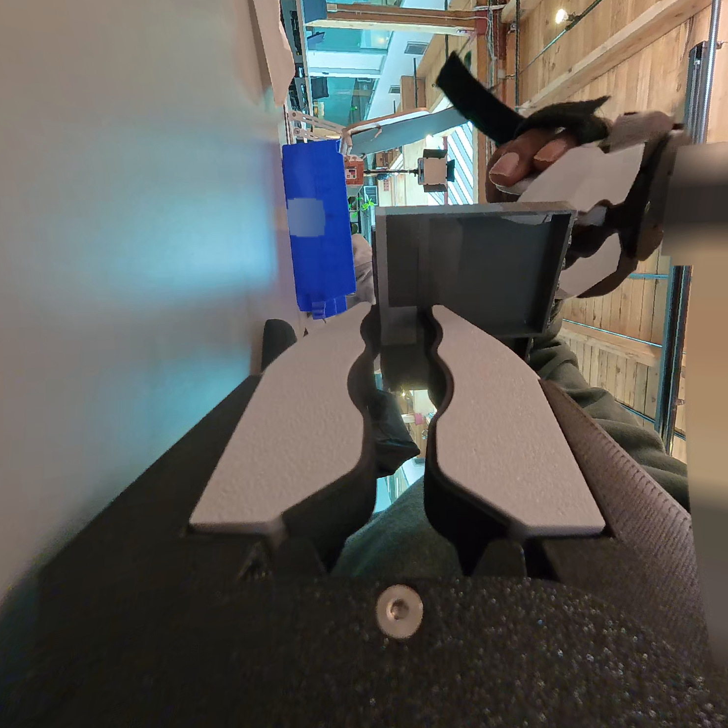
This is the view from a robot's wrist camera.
1. What's the as-the-crow-flies distance from the point at (589,27) to the point at (535,141) (millimetres)?
about 4938 mm
2. Length of the straight line joining the point at (591,393) and the point at (205,338) (millimetres)?
about 498 mm
3. What's the camera depth reading for the point at (628,467) (millimetres)?
about 70 mm
